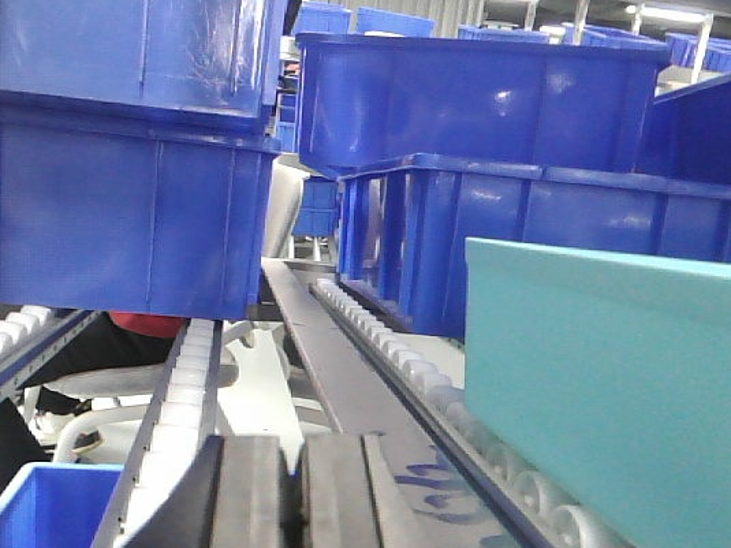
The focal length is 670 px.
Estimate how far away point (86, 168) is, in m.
0.580
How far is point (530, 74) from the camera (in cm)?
84.2
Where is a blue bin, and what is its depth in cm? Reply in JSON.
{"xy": [19, 205], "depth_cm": 58.2}
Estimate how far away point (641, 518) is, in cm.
24.4
